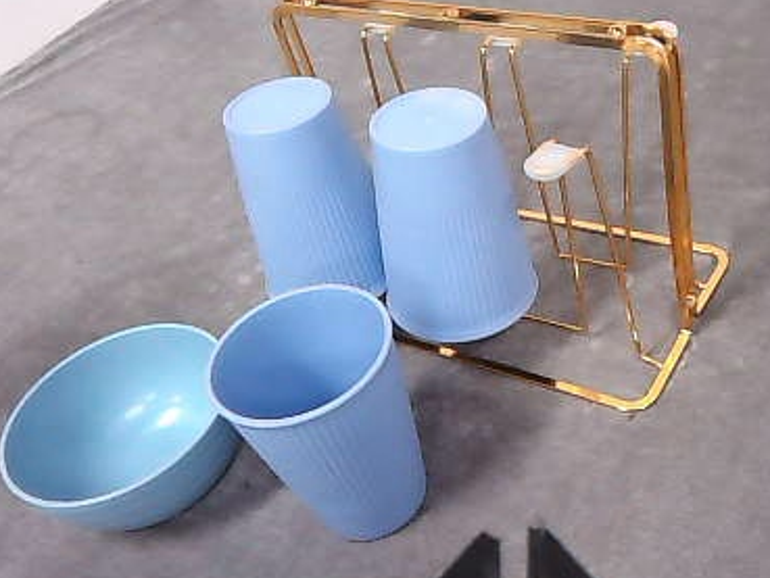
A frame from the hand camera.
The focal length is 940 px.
Q: How far does the upright cup extend at its longest (millimeters)? No need to be exact. Return JSON.
A: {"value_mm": 121}
Q: Can you tell me whether the bowl or the cupboard is closer to the camera? Return JSON.
A: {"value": "cupboard"}
Q: How wide does the hand have to open to take the upright cup (millimeters)? No need to be exact. Return JSON.
A: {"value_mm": 70}
Q: I want to know how far the upright cup is from the camera. (Unit: millimeters) No need to be exact. Return JSON.
A: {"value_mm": 372}
